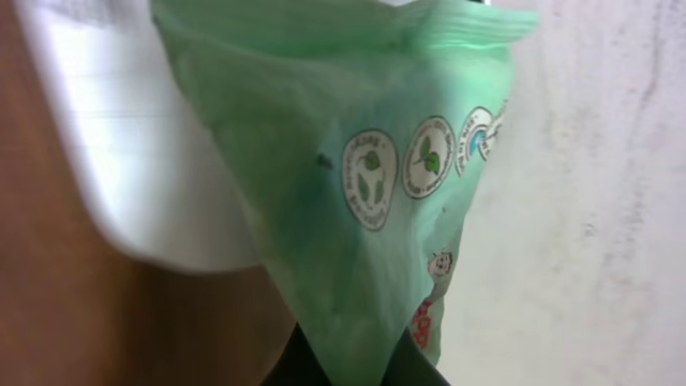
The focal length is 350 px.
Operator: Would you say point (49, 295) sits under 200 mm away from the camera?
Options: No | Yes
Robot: Yes
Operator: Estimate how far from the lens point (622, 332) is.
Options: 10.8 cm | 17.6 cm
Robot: 17.6 cm
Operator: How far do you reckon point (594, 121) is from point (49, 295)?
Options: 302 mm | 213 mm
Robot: 213 mm
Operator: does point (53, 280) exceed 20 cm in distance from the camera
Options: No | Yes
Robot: No
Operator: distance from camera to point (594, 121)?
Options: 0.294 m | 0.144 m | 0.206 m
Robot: 0.144 m
